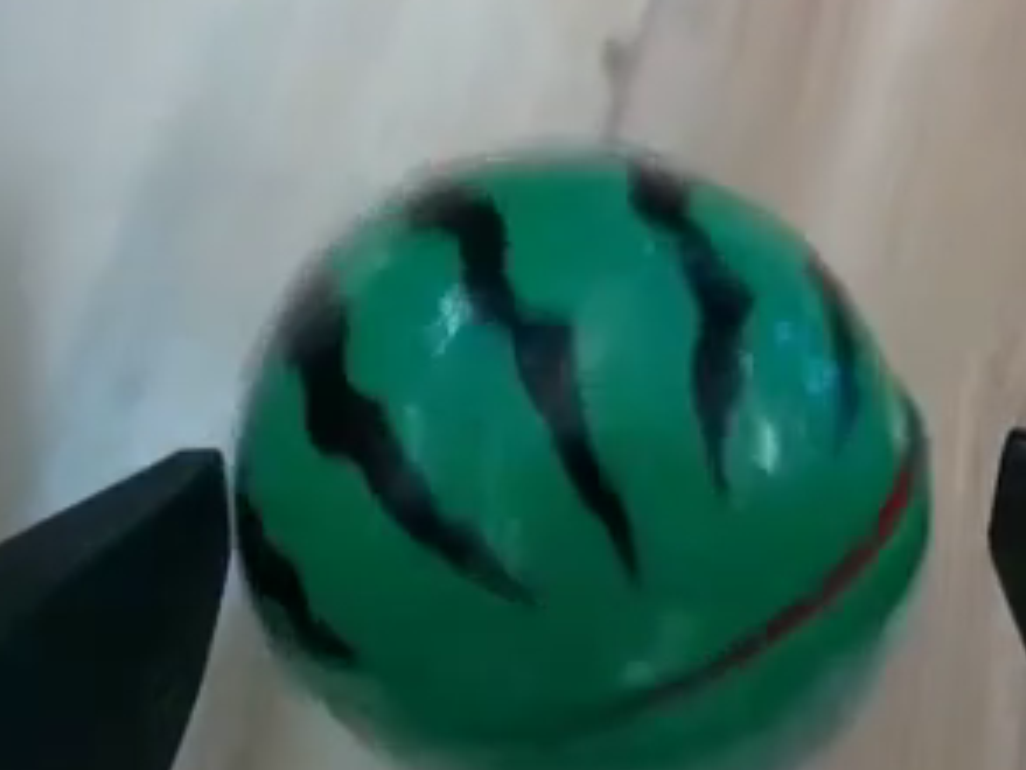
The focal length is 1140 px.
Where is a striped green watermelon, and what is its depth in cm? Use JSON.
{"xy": [583, 456], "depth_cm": 8.3}
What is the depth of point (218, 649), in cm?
13.1
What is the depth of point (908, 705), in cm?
13.7
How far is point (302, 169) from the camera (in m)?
0.15
